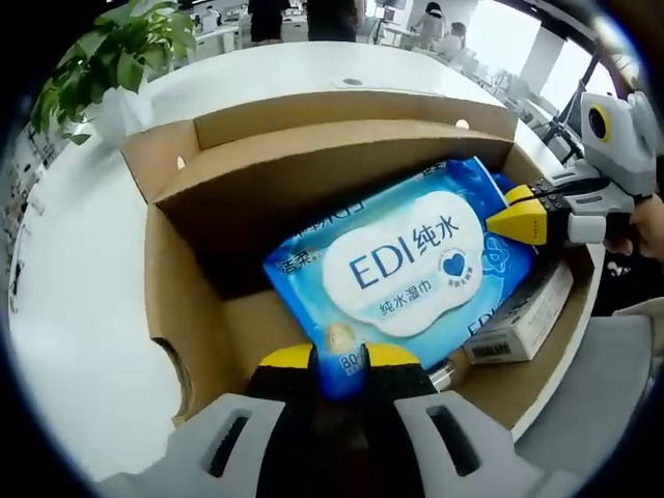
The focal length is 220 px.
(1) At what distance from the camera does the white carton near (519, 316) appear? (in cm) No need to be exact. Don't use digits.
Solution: Ten centimetres.
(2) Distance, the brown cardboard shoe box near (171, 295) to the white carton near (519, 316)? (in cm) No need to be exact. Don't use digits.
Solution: Nineteen centimetres.
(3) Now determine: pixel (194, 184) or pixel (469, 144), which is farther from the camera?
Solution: Pixel (469, 144).
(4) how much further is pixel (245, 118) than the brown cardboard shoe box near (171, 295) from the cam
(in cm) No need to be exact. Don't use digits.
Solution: Twelve centimetres.
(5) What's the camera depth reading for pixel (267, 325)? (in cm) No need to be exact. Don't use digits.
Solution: Fourteen centimetres.
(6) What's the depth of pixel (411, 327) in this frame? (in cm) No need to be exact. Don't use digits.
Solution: Eleven centimetres.
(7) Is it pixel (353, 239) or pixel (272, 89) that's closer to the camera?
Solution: Pixel (353, 239).
